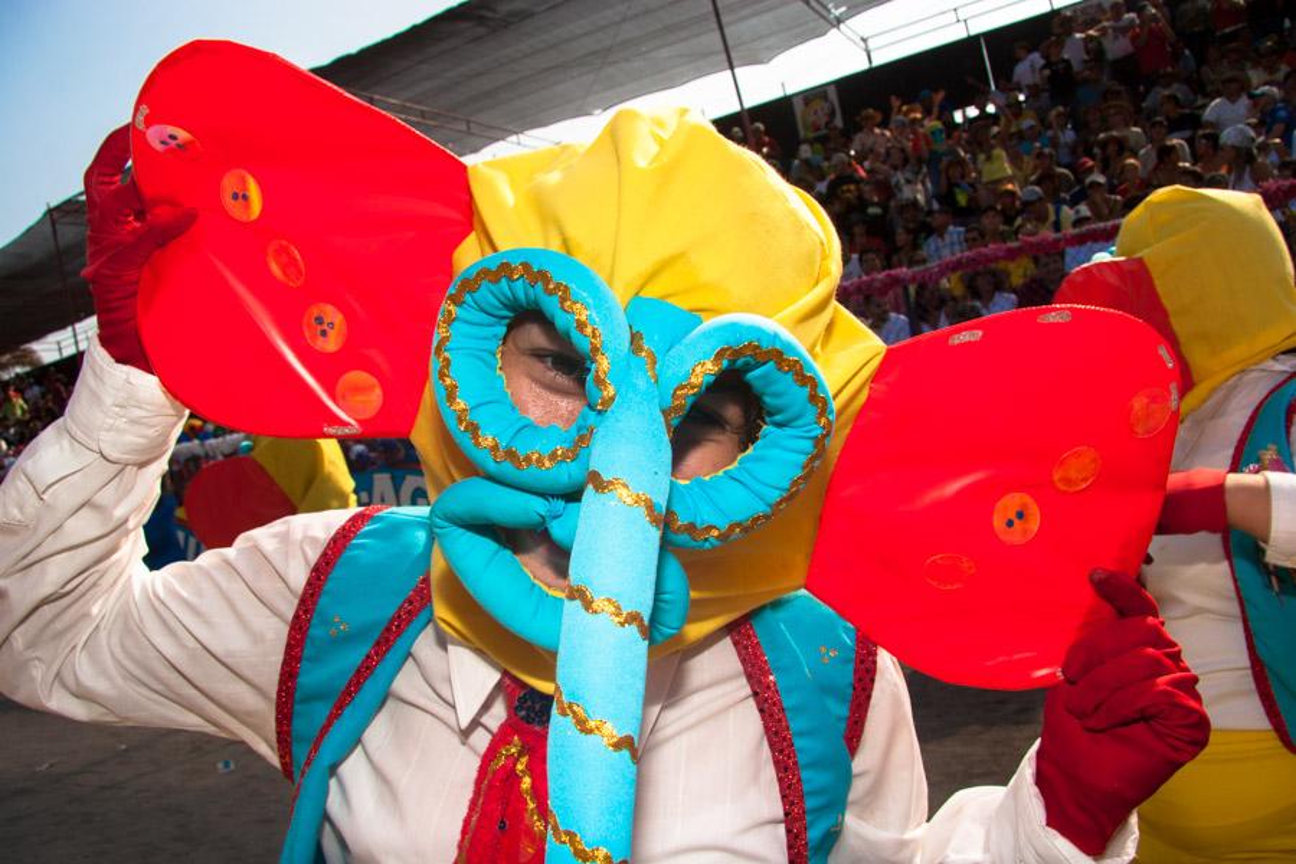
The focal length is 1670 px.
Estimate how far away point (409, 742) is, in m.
0.76
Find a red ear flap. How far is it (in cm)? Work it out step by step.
Position in the image: (293, 246)
Edges: (223, 42), (356, 434)
Span in pixels = sqrt((356 - 223)^2 + (434 - 42)^2) = 414 px
True span: about 19.3 cm
Distance = focal length * true span / span in pixels = 1670 * 19.3 / 414 = 77.9 cm
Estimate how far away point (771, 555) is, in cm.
72.4
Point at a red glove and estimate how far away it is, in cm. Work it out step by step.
Position in the image: (1116, 720)
Edges: (1082, 850), (1148, 594)
Span in pixels = sqrt((1148 - 1082)^2 + (850 - 594)^2) = 264 px
True span: about 11.3 cm
Distance = focal length * true span / span in pixels = 1670 * 11.3 / 264 = 71.5 cm
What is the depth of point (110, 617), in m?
0.81
